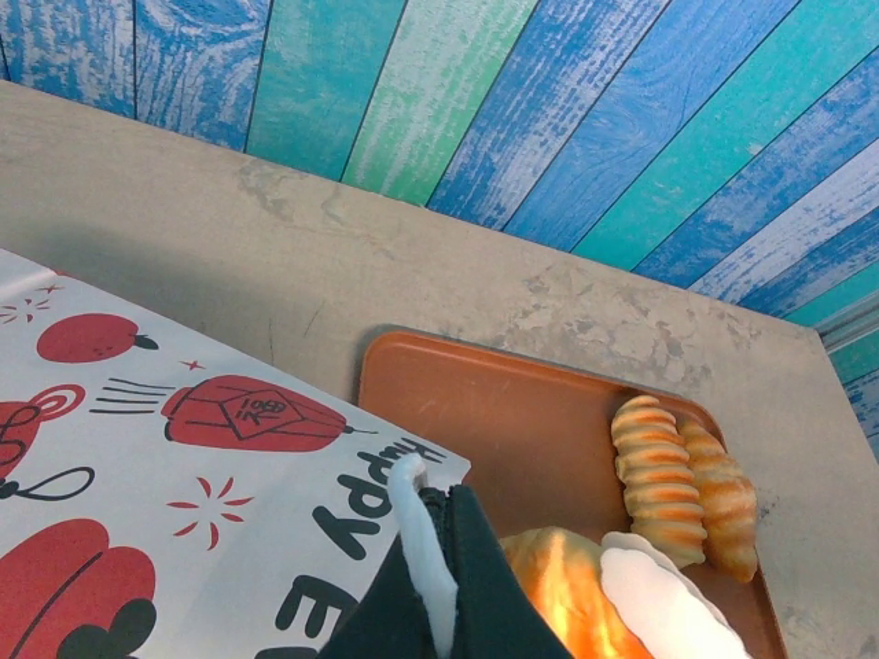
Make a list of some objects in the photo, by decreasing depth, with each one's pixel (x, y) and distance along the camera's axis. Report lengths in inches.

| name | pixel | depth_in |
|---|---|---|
| brown plastic tray | [534, 435] | 18.0 |
| bread roll | [727, 497] | 18.0 |
| bread roll | [661, 496] | 17.1 |
| bread roll | [558, 570] | 10.7 |
| white oval object | [650, 599] | 9.8 |

